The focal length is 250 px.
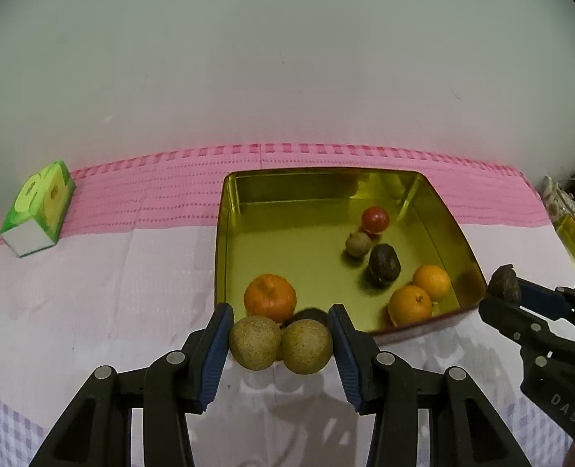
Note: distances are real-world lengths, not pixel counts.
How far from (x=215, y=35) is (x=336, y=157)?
24.5 centimetres

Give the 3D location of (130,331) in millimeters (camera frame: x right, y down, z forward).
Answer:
(-143, 88, 186)

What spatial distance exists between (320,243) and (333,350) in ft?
0.545

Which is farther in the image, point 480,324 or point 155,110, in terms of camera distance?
point 155,110

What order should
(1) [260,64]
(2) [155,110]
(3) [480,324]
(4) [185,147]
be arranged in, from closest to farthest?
(3) [480,324] → (1) [260,64] → (2) [155,110] → (4) [185,147]

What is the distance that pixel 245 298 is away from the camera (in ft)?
0.625

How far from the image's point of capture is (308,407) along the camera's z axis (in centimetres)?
15.9

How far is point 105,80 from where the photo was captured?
0.806ft

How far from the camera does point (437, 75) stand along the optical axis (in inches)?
11.20

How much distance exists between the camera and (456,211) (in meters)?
0.308

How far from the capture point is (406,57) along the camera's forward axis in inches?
10.62

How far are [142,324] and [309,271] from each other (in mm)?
165

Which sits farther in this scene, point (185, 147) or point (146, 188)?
point (185, 147)

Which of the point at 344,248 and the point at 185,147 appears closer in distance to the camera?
the point at 344,248

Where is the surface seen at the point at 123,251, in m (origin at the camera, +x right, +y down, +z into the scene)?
(-0.182, 0.019, 0.240)

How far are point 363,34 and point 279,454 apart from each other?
45.5cm

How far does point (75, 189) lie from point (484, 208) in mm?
675

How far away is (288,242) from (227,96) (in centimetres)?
22.2

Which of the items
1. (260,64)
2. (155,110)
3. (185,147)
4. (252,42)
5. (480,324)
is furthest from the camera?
(185,147)

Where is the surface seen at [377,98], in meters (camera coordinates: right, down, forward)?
(0.135, -0.201, 0.321)

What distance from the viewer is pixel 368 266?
0.245 metres

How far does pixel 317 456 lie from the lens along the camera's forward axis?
0.133 meters

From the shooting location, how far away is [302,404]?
161 mm
